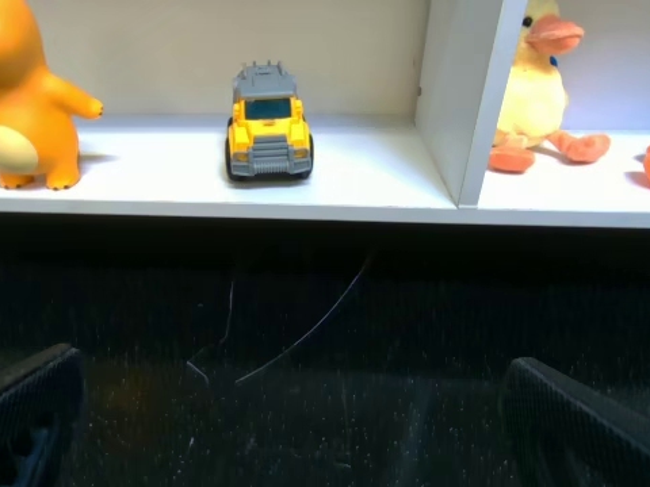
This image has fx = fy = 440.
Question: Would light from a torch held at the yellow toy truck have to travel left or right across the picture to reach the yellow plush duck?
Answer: right

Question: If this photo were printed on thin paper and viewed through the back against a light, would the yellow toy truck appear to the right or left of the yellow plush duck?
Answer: right

